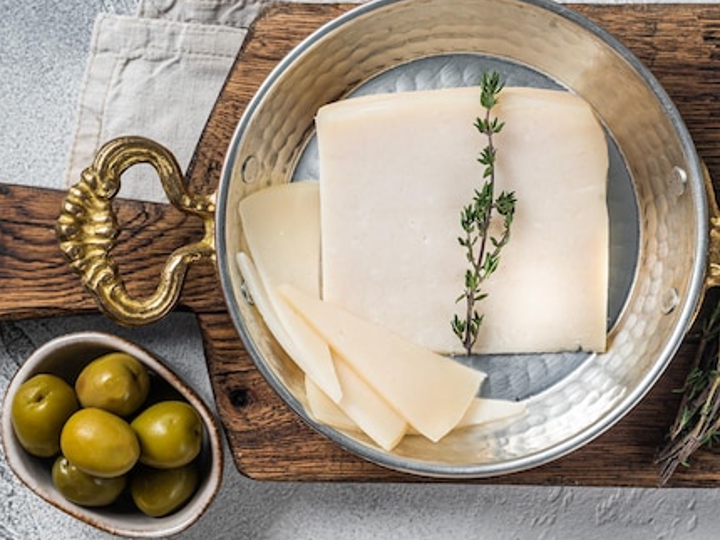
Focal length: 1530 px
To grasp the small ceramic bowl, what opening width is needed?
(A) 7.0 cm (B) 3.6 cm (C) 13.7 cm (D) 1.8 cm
(A) 7.0 cm
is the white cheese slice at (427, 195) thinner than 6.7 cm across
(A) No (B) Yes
(A) No
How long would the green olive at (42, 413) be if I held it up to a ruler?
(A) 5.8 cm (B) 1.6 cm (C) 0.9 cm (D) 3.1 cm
(D) 3.1 cm
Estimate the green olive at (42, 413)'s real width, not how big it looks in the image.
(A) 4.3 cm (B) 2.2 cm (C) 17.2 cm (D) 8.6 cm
(B) 2.2 cm
